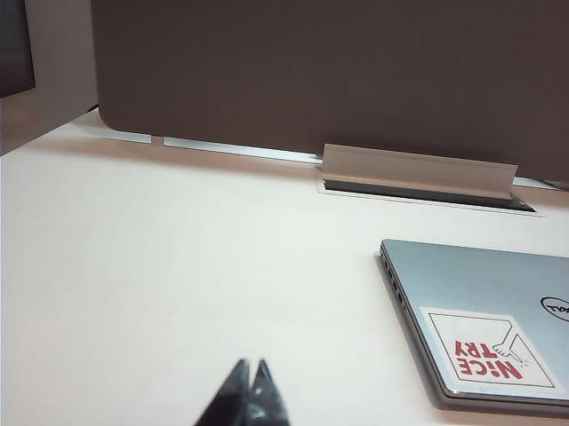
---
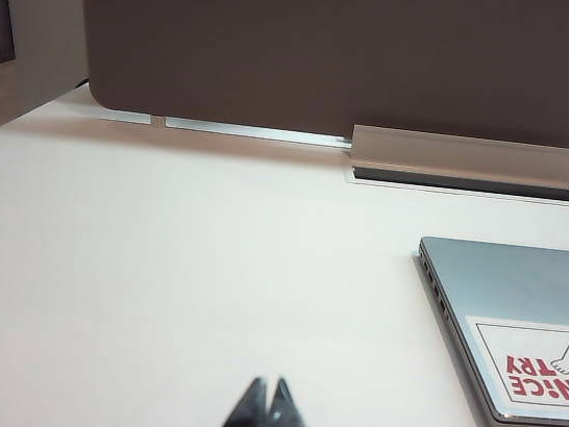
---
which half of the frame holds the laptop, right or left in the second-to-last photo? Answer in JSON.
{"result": "right"}

